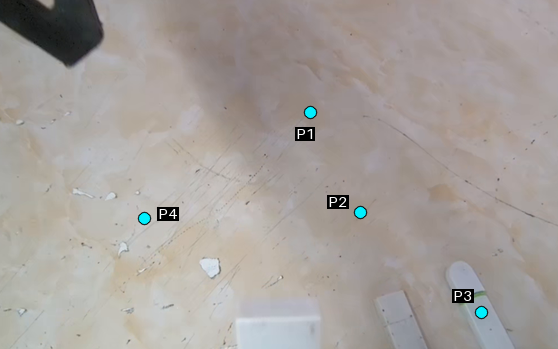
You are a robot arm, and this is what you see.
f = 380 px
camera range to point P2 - 10 in
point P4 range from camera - 9 in
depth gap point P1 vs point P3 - 3 in
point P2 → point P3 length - 4 in
